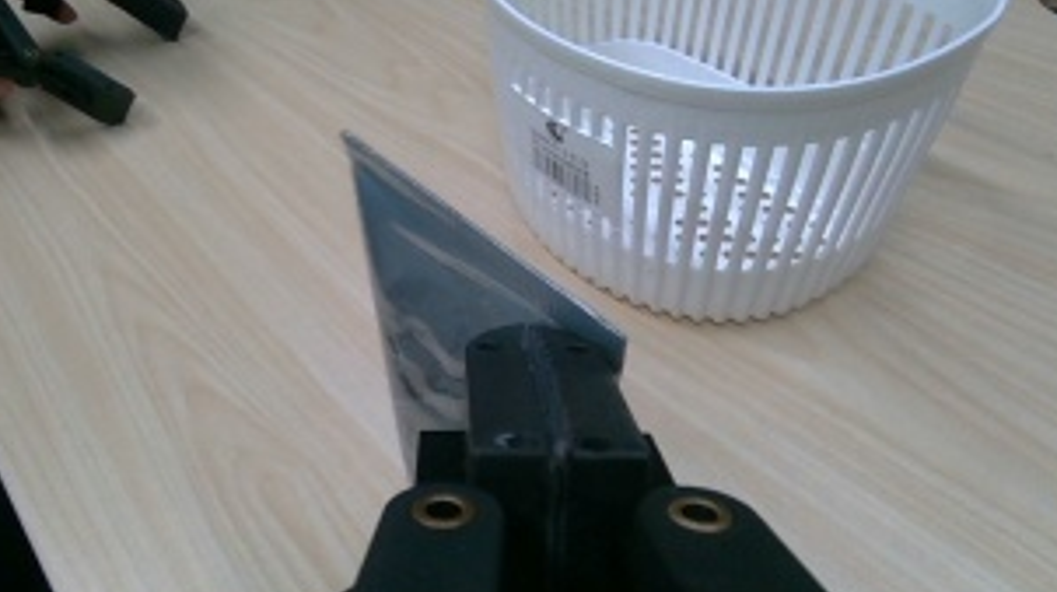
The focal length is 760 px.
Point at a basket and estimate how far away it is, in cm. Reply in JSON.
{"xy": [736, 43], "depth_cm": 30.0}
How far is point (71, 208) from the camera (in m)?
0.355
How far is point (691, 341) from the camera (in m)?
0.268
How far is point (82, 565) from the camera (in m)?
0.238
